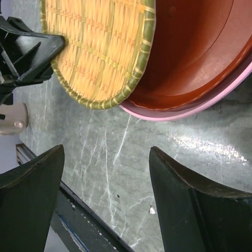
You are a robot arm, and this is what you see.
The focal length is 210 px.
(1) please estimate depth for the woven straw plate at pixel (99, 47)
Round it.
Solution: 21 cm
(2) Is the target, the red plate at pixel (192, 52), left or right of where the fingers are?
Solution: right
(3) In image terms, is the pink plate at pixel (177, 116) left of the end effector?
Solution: no
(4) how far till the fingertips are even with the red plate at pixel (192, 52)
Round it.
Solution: 7 cm
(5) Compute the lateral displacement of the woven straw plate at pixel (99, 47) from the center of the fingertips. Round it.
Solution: left: 1 cm
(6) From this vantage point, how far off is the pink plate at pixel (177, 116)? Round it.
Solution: 16 cm
